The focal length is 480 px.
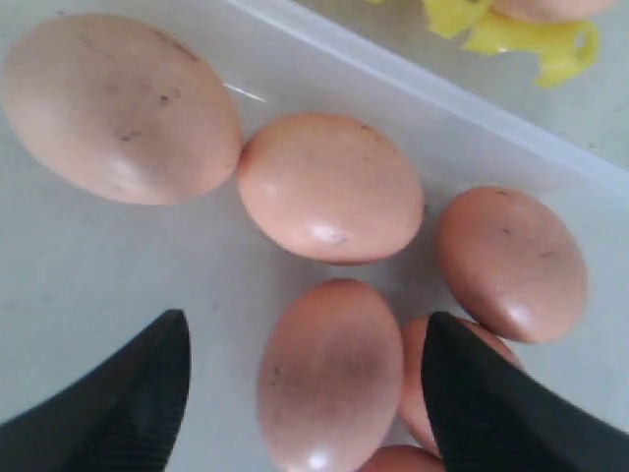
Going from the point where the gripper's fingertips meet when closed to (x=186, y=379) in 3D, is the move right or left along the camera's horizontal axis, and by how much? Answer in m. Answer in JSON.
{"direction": "left", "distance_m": 0.029}

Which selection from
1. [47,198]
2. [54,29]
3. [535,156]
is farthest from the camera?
[535,156]

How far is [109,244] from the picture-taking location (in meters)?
0.14

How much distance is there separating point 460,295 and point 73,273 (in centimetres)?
11.7

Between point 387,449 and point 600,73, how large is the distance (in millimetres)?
177

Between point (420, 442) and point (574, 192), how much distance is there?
0.420ft

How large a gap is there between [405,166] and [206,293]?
0.244 feet

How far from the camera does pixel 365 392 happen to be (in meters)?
0.13

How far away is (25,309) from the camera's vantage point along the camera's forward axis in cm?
13.7

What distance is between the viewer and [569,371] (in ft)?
0.72

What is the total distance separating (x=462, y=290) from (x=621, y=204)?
12.1 centimetres

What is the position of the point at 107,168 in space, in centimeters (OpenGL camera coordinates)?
(-4.5, 1.0, -10.8)

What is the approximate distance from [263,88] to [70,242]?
0.244ft

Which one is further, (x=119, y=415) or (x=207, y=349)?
(x=207, y=349)

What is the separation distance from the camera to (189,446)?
158mm

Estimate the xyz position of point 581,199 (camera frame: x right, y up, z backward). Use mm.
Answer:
(117, 7, -213)

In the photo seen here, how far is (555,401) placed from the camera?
0.261ft

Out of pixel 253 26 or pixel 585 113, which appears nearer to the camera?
pixel 253 26

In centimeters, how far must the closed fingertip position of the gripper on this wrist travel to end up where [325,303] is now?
1.3

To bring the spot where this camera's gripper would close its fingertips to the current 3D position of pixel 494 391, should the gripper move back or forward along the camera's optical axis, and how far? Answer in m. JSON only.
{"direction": "back", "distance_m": 0.038}

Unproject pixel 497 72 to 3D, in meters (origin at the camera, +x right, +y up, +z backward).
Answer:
(0.072, 0.056, -0.190)

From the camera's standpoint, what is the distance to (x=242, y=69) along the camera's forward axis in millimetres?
154

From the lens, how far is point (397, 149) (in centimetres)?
13.6

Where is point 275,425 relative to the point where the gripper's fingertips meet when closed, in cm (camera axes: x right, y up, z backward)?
(-0.9, -2.3, -0.7)

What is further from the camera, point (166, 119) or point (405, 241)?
point (405, 241)

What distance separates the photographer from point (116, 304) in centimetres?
14.6

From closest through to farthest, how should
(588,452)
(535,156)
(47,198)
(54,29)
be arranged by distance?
(588,452) → (54,29) → (47,198) → (535,156)
